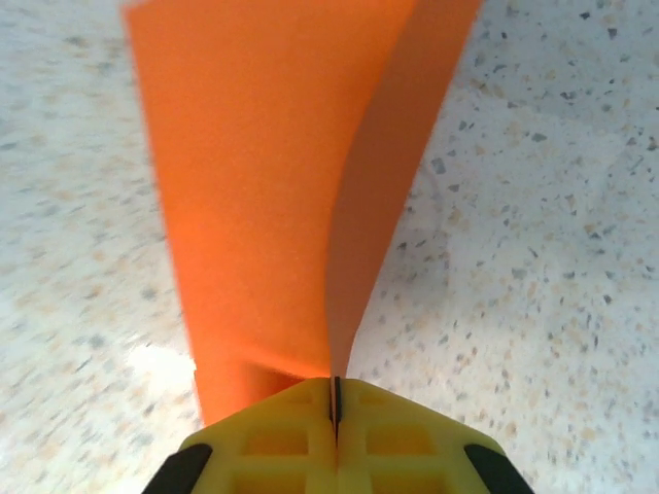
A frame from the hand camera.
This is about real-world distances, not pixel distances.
[INFO] distance the spot at x=235, y=77 to the spot at x=347, y=267: 60 millimetres
[INFO] distance the spot at x=8, y=163 to the spot at x=293, y=279: 96 millimetres
[INFO] distance the spot at x=108, y=253 to the spot at x=357, y=317: 82 millimetres
[INFO] the spot at x=357, y=317 camera range: 124 millimetres
[INFO] the spot at x=108, y=253 depth: 128 millimetres
[INFO] the spot at x=8, y=163 camera range: 124 millimetres
